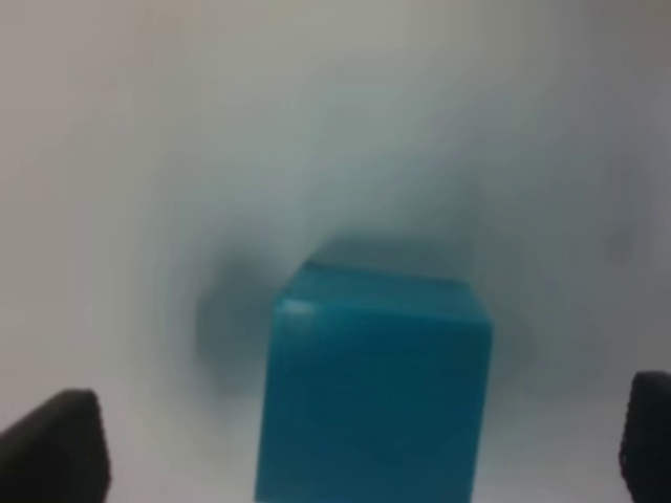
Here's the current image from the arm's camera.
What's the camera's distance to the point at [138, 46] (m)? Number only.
0.135

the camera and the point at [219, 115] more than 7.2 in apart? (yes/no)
no

